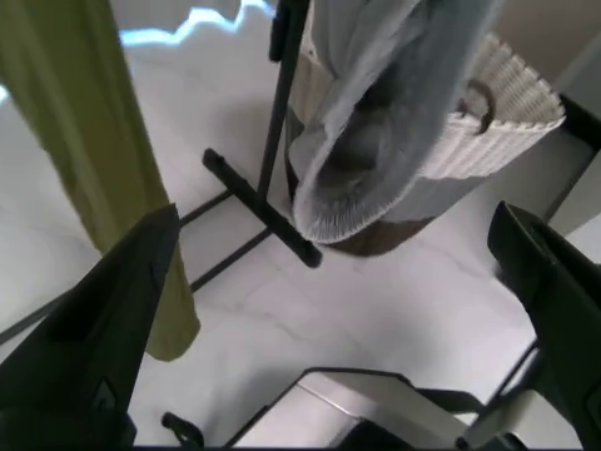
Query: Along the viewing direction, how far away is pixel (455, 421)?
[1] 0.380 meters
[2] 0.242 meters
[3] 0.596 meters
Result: [3]
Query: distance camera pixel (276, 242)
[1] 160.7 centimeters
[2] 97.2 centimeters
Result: [2]
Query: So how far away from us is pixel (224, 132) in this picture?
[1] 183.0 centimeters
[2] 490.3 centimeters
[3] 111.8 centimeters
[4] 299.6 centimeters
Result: [3]
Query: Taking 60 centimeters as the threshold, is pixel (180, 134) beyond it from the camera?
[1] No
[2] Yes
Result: [2]
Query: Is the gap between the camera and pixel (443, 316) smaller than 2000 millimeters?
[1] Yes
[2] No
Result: [1]
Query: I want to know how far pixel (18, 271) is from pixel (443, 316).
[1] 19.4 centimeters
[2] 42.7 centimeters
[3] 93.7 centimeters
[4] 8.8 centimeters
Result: [3]
